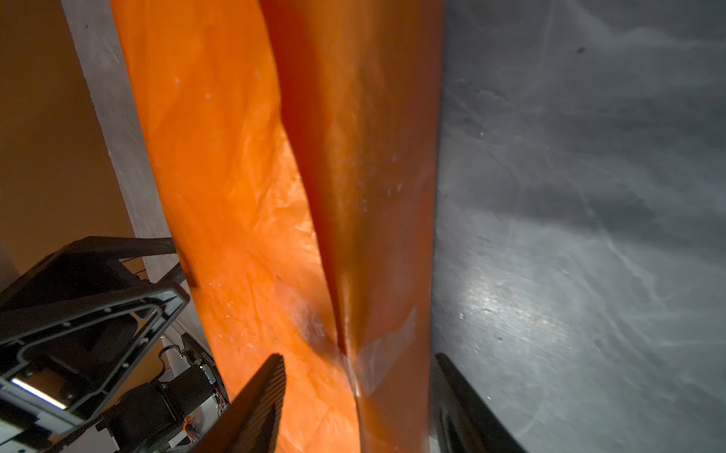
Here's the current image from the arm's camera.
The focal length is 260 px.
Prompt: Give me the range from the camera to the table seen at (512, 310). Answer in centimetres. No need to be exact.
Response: Roughly 14cm from the viewpoint.

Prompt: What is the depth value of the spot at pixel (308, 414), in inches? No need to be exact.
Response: 5in, roughly.

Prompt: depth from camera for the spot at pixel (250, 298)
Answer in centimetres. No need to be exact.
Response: Somewhere near 12cm.

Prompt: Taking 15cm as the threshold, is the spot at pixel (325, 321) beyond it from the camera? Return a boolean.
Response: False

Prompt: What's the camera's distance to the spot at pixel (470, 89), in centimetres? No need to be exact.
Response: The depth is 12cm.

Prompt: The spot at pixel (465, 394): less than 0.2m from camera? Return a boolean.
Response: True

